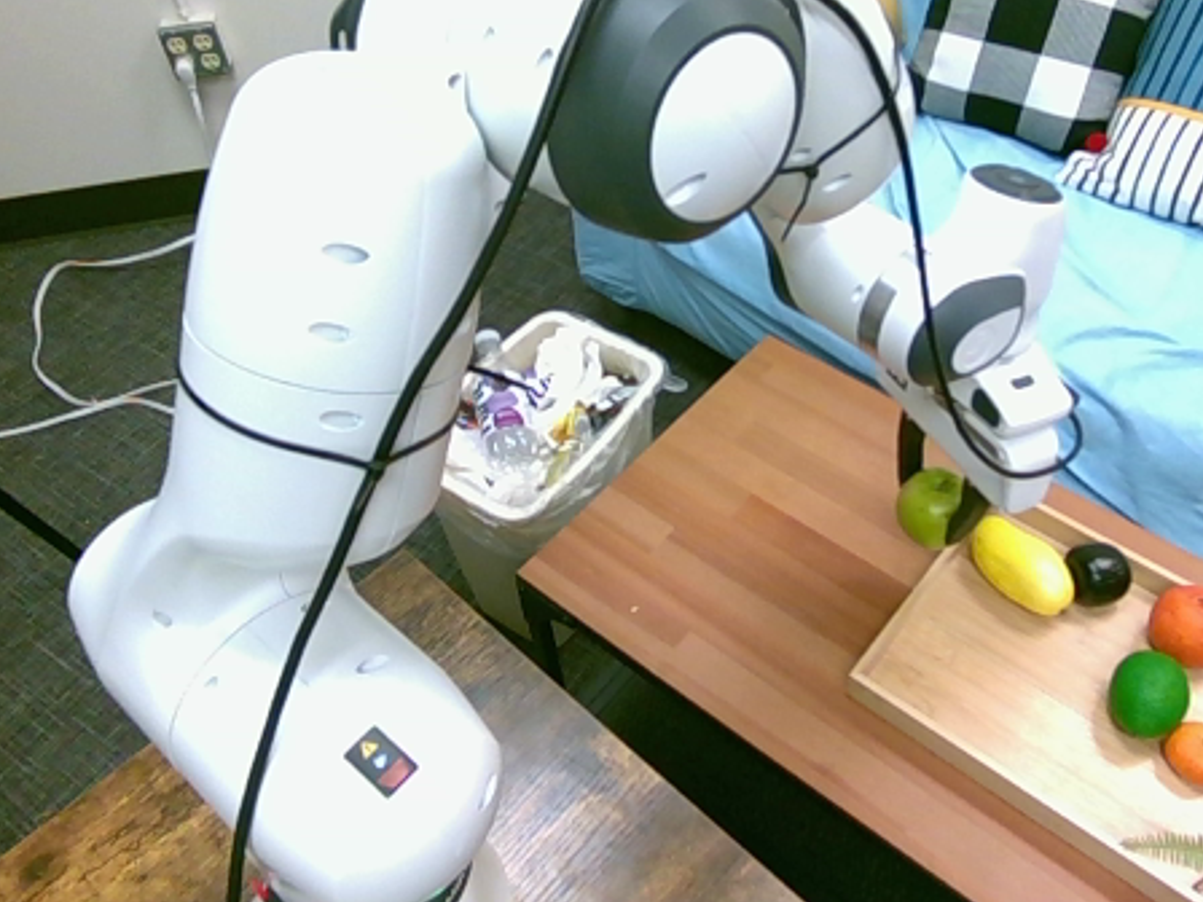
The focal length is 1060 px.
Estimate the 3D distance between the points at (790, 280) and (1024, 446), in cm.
21.9
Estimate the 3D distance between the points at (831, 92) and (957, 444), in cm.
46.5
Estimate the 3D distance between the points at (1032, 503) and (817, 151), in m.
0.438
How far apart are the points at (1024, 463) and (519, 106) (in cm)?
54.9
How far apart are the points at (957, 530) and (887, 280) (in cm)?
29.6
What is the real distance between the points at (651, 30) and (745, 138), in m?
0.048
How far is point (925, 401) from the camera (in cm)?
91.0
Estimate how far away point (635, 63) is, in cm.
35.5
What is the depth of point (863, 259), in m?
0.742
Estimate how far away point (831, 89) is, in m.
0.480
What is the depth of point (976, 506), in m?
0.896
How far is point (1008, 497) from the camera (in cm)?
82.7
